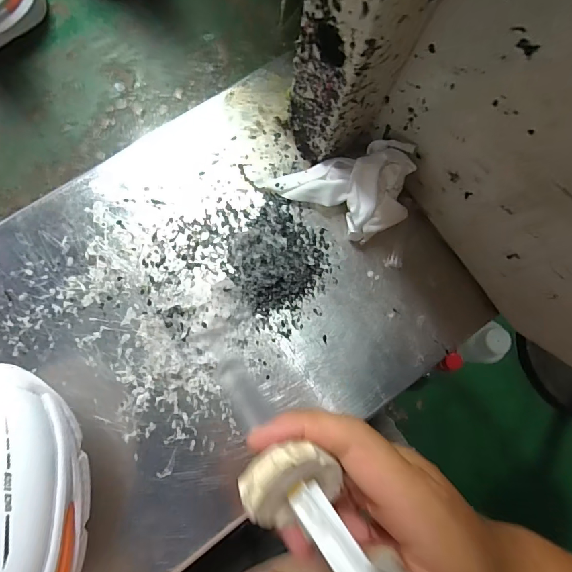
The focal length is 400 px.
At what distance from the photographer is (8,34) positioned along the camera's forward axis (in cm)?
27.8

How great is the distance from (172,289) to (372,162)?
0.480 feet

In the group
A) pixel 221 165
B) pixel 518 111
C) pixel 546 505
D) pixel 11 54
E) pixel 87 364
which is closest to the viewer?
pixel 518 111

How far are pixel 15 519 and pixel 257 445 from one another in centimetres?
10.9

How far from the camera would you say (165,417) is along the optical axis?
24.0cm

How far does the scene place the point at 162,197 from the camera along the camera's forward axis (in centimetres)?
26.1

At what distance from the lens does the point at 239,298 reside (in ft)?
0.82

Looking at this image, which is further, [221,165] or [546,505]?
[546,505]

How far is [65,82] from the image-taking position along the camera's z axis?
0.29m

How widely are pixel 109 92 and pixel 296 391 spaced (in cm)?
25.5

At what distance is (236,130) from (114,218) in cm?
10.1

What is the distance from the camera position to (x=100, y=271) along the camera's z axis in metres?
0.25

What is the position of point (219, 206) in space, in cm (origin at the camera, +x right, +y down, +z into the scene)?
(-4.4, -5.3, 26.3)

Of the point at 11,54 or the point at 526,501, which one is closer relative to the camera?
the point at 11,54

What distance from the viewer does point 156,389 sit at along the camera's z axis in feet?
0.79

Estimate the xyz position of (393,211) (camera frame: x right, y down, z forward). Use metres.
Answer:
(0.066, -0.046, 0.244)

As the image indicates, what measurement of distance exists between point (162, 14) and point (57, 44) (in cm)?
8.2

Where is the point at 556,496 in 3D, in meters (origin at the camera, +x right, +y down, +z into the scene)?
(0.651, 0.505, 0.950)

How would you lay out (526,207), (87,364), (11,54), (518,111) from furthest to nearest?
1. (11,54)
2. (87,364)
3. (526,207)
4. (518,111)

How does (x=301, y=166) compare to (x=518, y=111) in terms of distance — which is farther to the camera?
(x=301, y=166)

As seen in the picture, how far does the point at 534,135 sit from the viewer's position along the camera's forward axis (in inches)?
6.59

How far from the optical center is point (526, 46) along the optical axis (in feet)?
0.49

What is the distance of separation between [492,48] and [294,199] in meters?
0.13
